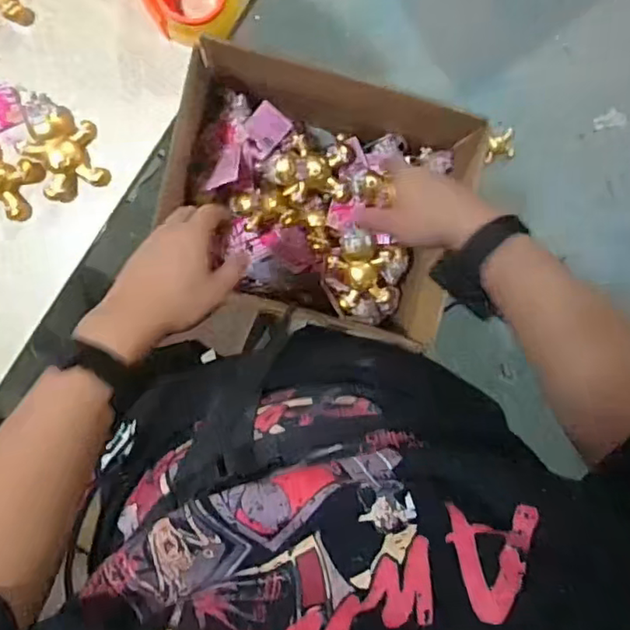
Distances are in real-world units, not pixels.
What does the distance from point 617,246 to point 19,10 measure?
1387 mm

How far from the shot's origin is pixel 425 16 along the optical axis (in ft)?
5.109

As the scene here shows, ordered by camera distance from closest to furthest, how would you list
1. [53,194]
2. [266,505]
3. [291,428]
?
[266,505] → [291,428] → [53,194]

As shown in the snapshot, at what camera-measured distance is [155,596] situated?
32.7 centimetres

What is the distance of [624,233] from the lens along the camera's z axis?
148.7 cm

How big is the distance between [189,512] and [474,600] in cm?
15.4

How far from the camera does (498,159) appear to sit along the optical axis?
147.4 cm

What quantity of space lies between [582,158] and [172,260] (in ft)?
4.366

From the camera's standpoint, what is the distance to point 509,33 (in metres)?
1.502

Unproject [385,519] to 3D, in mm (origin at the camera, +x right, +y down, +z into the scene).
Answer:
(32, 94, 277)

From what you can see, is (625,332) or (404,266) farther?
(404,266)

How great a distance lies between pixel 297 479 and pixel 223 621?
0.239 feet

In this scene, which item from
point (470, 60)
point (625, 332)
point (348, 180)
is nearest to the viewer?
point (625, 332)

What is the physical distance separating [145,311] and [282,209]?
38.0 centimetres

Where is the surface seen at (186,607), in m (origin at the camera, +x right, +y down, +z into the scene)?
(-0.062, 0.141, 0.290)

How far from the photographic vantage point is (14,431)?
1.285 feet

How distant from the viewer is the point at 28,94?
697 millimetres

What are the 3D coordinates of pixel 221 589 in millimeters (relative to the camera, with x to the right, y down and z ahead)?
(-47, 137, 299)

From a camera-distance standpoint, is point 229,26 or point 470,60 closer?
point 229,26

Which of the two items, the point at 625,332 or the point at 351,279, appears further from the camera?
the point at 351,279

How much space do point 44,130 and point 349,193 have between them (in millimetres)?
369

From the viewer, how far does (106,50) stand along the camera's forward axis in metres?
0.713

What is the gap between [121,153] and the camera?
2.411 feet
